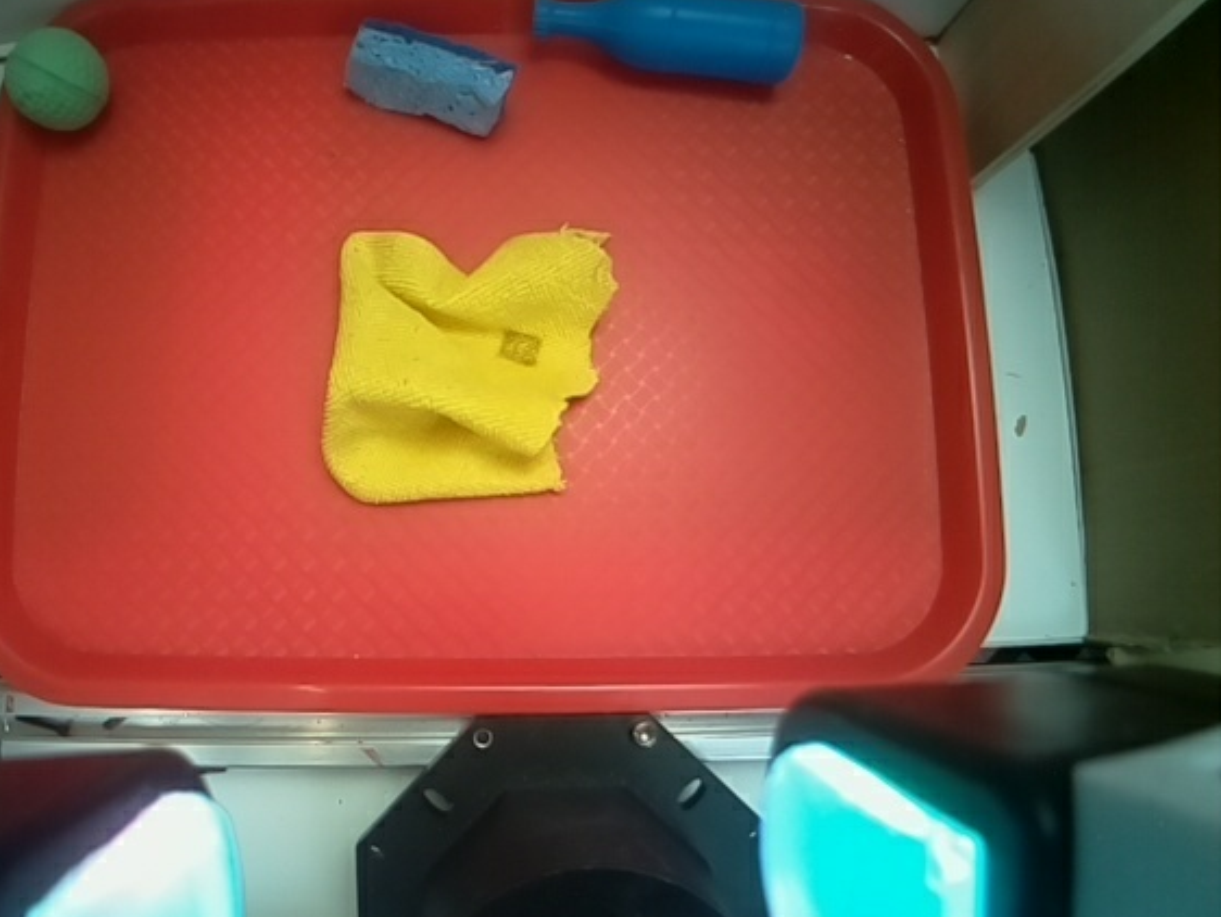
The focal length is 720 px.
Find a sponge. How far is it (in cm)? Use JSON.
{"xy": [431, 74], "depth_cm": 28.9}
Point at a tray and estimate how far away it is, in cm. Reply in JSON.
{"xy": [800, 522], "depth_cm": 29.3}
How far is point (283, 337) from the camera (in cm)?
29.4
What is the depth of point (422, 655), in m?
0.286
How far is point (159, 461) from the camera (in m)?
0.289
